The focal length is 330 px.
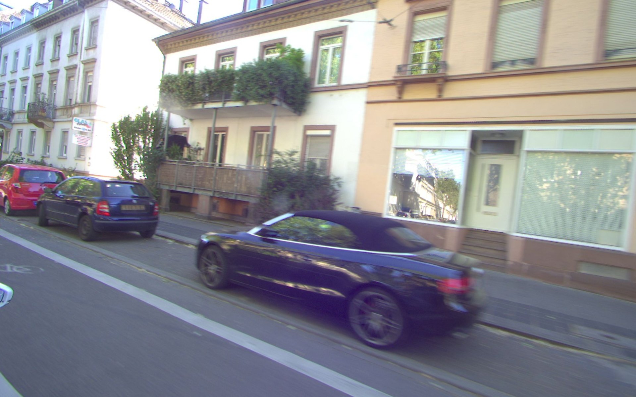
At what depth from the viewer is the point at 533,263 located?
319 inches

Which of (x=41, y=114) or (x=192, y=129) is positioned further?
(x=41, y=114)

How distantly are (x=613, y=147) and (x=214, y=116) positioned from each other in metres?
12.1

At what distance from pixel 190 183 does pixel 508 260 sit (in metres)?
11.2

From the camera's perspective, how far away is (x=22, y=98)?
2762 cm

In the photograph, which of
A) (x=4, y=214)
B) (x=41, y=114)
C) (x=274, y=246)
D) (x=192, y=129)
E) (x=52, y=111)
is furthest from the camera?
(x=52, y=111)

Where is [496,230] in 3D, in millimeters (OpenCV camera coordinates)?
(5155, 657, 9504)

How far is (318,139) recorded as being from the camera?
1177 cm

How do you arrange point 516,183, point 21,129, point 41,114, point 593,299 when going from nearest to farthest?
point 593,299 → point 516,183 → point 41,114 → point 21,129

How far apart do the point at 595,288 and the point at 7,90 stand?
4241 centimetres

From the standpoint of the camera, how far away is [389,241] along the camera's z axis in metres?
3.91

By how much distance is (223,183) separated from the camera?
12.0 metres

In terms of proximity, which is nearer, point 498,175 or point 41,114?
point 498,175

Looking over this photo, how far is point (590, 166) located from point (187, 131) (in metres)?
15.1

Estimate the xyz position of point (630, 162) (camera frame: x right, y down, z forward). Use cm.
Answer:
(699, -96, 734)

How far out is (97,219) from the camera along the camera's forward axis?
7.35 meters

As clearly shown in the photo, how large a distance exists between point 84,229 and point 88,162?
16.1 meters

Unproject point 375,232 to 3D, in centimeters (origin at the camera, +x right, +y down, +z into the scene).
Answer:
(68, 29, 395)

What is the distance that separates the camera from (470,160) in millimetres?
9811

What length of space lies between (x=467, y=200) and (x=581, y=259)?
10.2ft

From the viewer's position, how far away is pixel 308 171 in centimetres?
1013

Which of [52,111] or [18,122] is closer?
[52,111]

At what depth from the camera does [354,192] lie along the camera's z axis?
10825 millimetres
